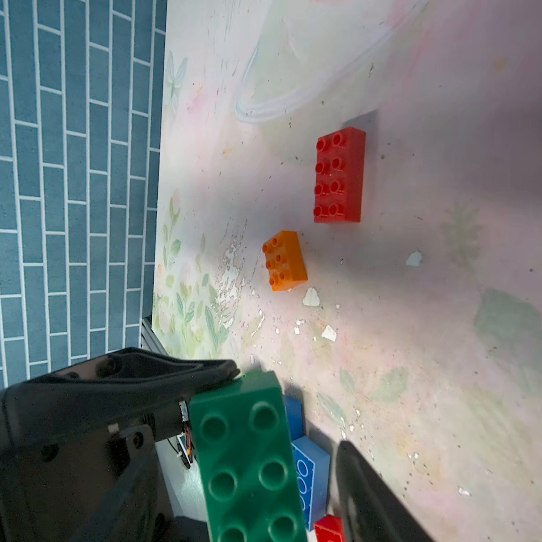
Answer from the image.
To make 'the green brick at (x=245, y=458) is ___ the camera than the orange brick at (x=284, y=264)' false, which would you put in the blank, farther from or closer to?
[1] closer to
[2] farther from
[2] farther from
If this photo were printed on thin paper and viewed through the back against a light, would the red studded plastic brick at (x=341, y=145) appear to the right or left of the green brick at (x=245, y=458)?
[1] right
[2] left
[2] left
Turn this photo 90° to the right: does the green brick at (x=245, y=458) end up below or above the red studded plastic brick at (x=341, y=145)?
[1] above
[2] below
[1] above
